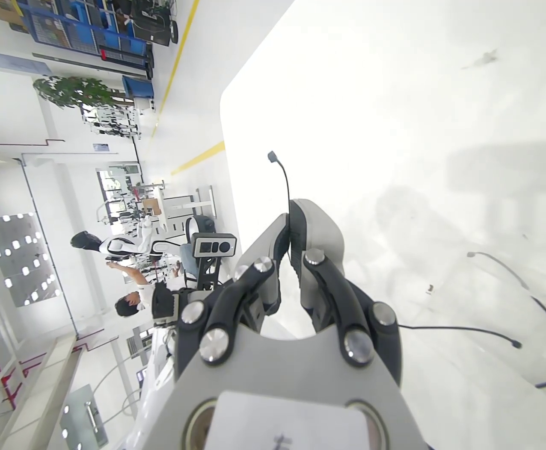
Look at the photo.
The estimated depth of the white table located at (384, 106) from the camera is 0.185m.
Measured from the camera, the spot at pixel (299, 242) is 0.112m away.
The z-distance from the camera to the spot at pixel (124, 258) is 2.673m.
